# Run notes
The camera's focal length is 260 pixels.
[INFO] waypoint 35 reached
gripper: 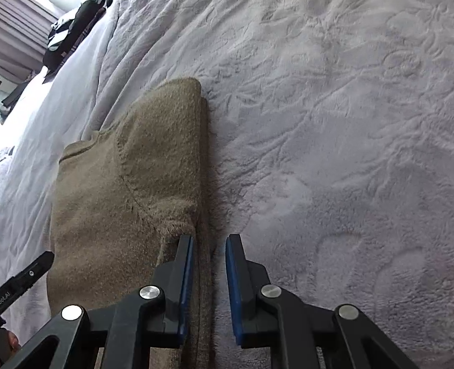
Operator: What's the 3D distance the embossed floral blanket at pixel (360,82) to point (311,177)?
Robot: 0.079 m
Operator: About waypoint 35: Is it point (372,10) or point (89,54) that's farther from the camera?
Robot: point (89,54)
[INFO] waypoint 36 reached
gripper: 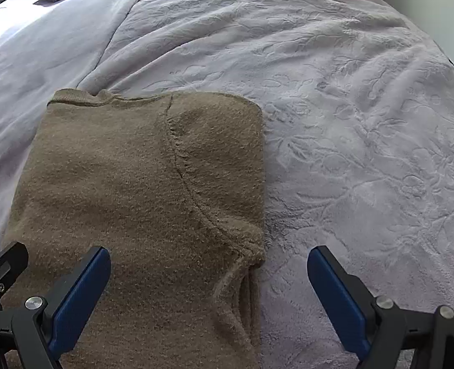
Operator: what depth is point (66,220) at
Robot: 0.161 m
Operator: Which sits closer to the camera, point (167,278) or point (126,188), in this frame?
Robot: point (167,278)
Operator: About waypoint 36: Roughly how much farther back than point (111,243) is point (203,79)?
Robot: 0.155 m
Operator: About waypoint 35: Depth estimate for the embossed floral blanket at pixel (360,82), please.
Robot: 0.151 m
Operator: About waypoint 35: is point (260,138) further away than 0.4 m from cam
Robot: no
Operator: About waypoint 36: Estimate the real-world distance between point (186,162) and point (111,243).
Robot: 0.079 m
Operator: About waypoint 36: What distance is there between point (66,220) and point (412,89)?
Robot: 0.446 m
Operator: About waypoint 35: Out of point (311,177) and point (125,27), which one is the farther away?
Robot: point (125,27)
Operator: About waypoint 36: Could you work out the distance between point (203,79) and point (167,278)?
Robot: 0.253 m
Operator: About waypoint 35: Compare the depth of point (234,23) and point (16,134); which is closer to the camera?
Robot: point (234,23)
